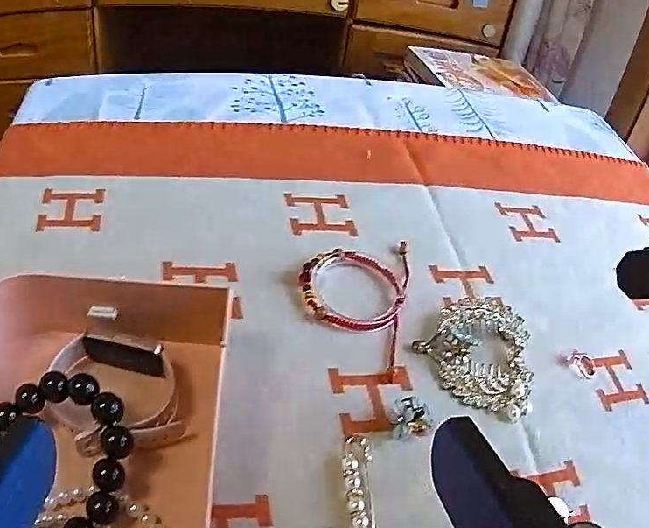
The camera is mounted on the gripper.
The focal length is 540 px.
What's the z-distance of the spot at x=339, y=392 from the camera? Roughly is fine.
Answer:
28 cm
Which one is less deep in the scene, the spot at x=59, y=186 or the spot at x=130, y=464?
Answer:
the spot at x=130, y=464
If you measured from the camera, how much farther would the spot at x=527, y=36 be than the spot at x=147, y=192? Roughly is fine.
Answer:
65 cm
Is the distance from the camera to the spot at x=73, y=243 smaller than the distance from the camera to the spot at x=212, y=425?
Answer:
no
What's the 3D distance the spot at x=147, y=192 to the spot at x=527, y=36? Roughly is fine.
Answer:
96 cm
